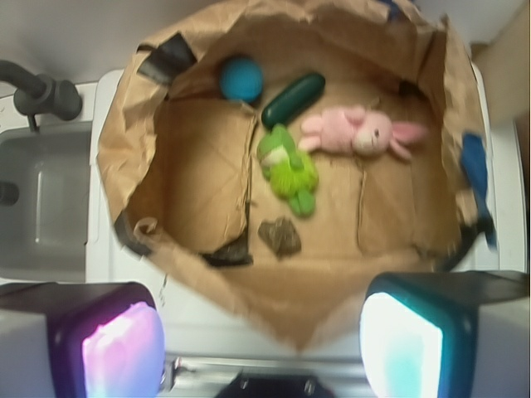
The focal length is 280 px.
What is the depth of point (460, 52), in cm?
16.6
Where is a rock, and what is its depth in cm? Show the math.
Position in the image: (279, 234)
Edges: (264, 241), (297, 233)
Size in the image = sqrt((297 - 264)^2 + (241 - 233)^2) = 34 px
True size: about 3.0 cm
Depth = focal length * true size / size in the image = 280 * 3.0 / 34 = 24.7 cm
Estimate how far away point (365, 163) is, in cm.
25.7
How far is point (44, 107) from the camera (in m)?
0.269
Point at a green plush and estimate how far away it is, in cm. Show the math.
Position in the image: (288, 167)
Edges: (261, 138), (315, 202)
Size in the image = sqrt((315 - 261)^2 + (202 - 138)^2) = 84 px
True size: about 7.2 cm
Depth = focal length * true size / size in the image = 280 * 7.2 / 84 = 24.0 cm
